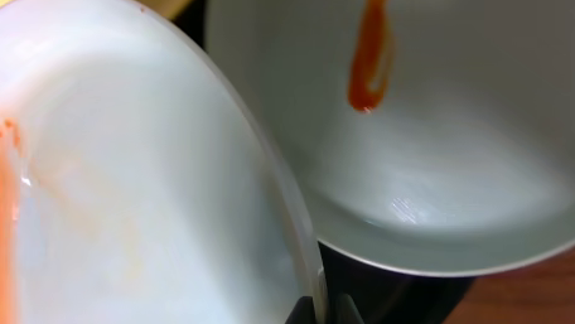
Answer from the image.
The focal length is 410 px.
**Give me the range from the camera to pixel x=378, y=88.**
0.180 m, roughly.

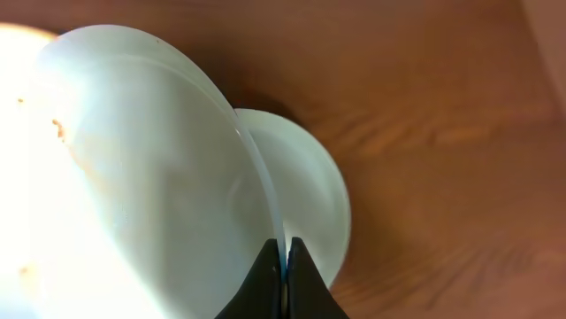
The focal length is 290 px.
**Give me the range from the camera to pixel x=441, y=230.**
0.346 m, roughly.

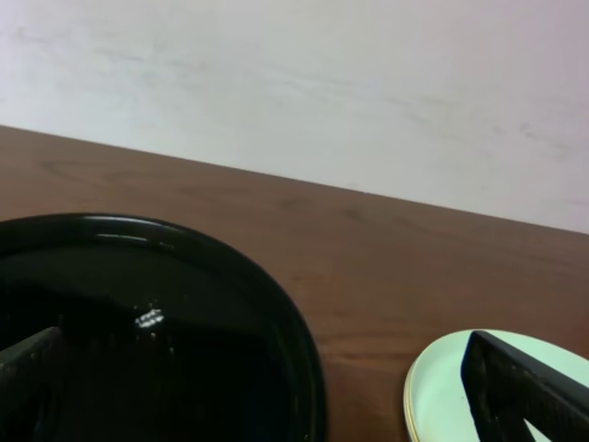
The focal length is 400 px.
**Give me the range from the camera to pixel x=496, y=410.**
0.087 m, roughly.

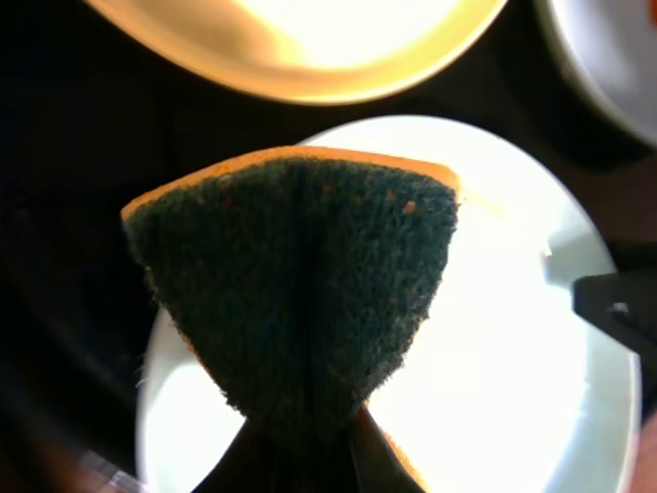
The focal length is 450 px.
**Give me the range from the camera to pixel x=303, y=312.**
0.066 m, roughly.

